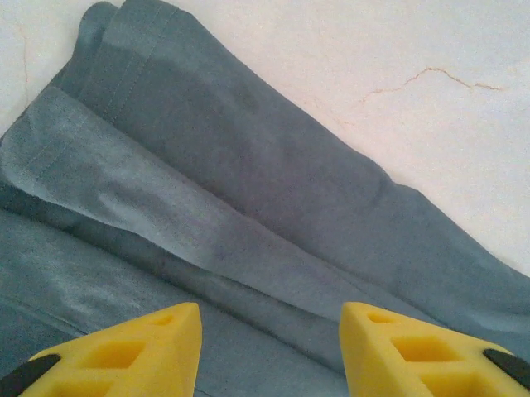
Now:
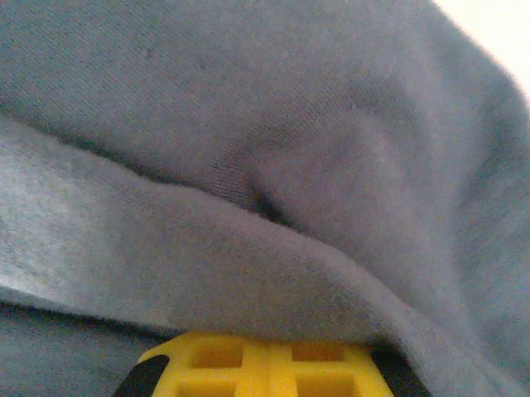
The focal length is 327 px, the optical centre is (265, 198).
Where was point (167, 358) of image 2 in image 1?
on the gripper
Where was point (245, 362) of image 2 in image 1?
on the gripper
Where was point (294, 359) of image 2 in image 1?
on the gripper
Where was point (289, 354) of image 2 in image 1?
on the gripper
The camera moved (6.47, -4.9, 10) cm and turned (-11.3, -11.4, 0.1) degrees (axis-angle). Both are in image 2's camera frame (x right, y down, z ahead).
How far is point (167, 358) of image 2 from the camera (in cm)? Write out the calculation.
In image 1: it moves with the camera, so can't triangulate
Depth ≈ 6.3 cm
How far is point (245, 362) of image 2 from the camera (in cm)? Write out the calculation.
In image 1: it moves with the camera, so can't triangulate
Depth ≈ 6.2 cm
